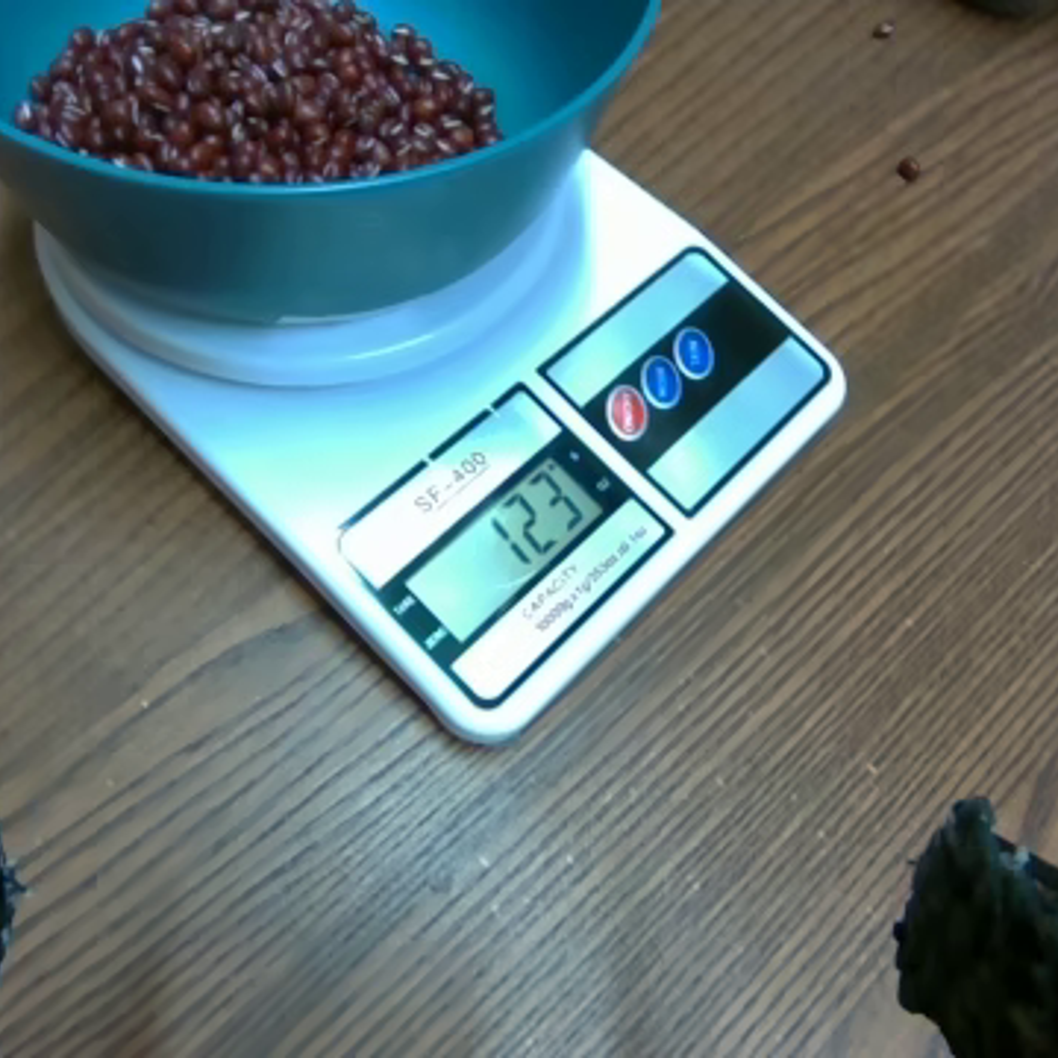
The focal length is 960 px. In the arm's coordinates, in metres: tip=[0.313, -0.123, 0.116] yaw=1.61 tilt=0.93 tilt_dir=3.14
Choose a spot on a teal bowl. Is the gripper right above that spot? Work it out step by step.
Teal bowl: pixel (307, 251)
Where the gripper would land: (431, 951)
Error right in the picture ≈ -0.030 m
Error up in the picture ≈ 0.118 m
Picture right, in the arm's axes = (cos(yaw), sin(yaw)) = (cos(1.61), sin(1.61)) = (-0.039, 0.999)
Picture up, in the arm's axes = (-sin(yaw), cos(yaw)) = (-0.999, -0.039)
Move = error right × picture right + error up × picture up = -0.030 × (-0.039, 0.999) + 0.118 × (-0.999, -0.039) = (-0.117, -0.035) m
Goal = tip + move = (0.313, -0.123) + (-0.117, -0.035) = (0.196, -0.158) m
Length of the move = √((-0.117)² + (-0.035)²) = 0.122 m
Lined up (within 0.02 m)? 0.122 ≥ 0.02, so no
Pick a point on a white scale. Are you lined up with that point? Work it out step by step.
White scale: pixel (495, 445)
Where the gripper would land: (431, 951)
Error right in the picture ≈ 0.012 m
Error up in the picture ≈ 0.117 m
Picture right, in the arm's axes = (cos(yaw), sin(yaw)) = (cos(1.61), sin(1.61)) = (-0.039, 0.999)
Picture up, in the arm's axes = (-sin(yaw), cos(yaw)) = (-0.999, -0.039)
Move = error right × picture right + error up × picture up = 0.012 × (-0.039, 0.999) + 0.117 × (-0.999, -0.039) = (-0.117, 0.007) m
Goal = tip + move = (0.313, -0.123) + (-0.117, 0.007) = (0.196, -0.116) m
Length of the move = √((-0.117)² + 0.007²) = 0.117 m
Lined up (within 0.02 m)? 0.117 ≥ 0.02, so no
